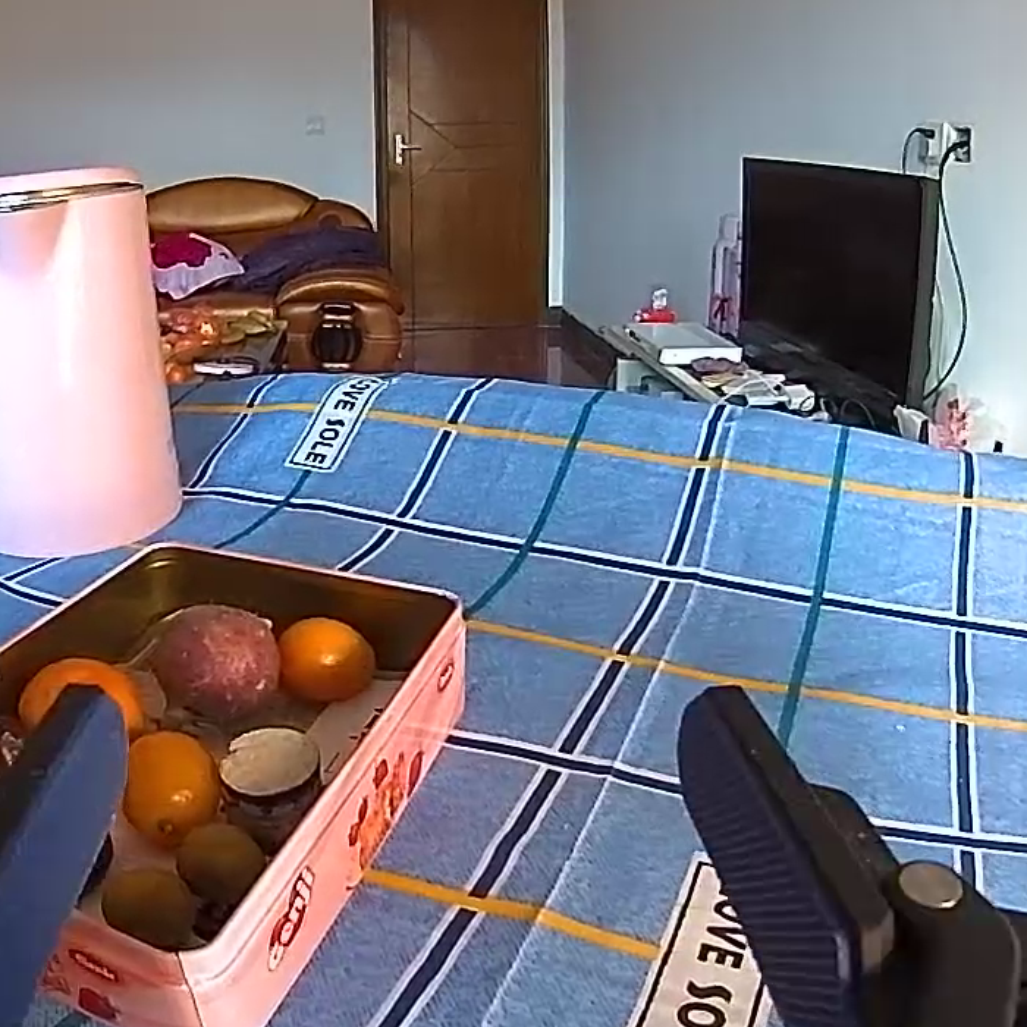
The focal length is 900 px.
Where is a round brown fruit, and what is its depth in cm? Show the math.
Pixel: (220, 662)
Edges: (158, 638), (278, 683)
Size in the image = √((278 − 158)² + (683 − 638)²) = 128 px
True size ≈ 4.8 cm
Distance from the camera = focal length × true size ÷ size in the image = 900 × 4.8 ÷ 128 = 33.8 cm
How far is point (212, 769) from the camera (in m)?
0.279
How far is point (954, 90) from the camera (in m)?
1.449
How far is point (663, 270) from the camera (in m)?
3.184
